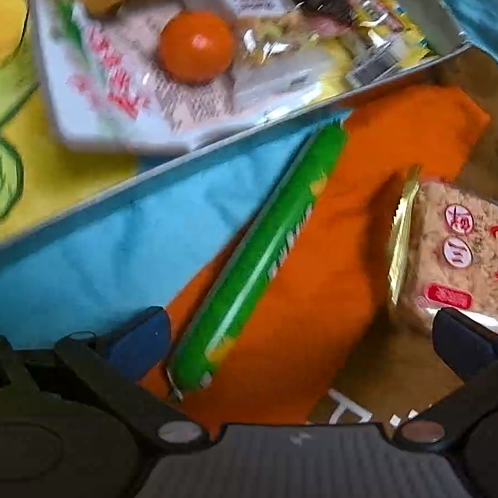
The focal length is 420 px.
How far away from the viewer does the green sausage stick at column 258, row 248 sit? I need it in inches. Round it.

The green sausage stick at column 258, row 248 sits about 7 inches away.

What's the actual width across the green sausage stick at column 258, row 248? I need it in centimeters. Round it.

roughly 2 centimeters

